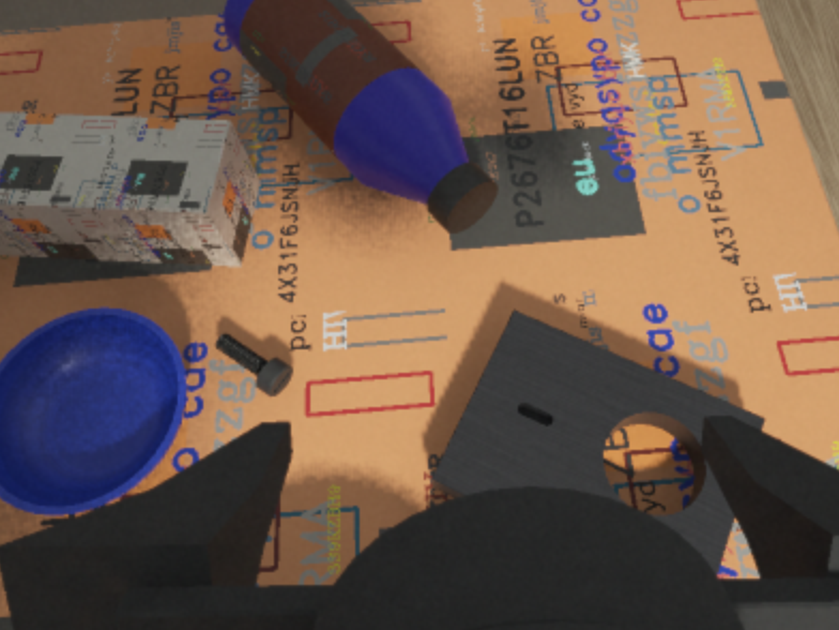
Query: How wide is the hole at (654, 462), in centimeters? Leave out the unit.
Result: 3.8
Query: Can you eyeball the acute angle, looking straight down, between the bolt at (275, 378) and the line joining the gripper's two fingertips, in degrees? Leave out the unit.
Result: 34
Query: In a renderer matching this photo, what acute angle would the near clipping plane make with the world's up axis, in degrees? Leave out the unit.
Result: 67
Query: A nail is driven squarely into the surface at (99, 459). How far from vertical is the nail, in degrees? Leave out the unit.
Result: 2
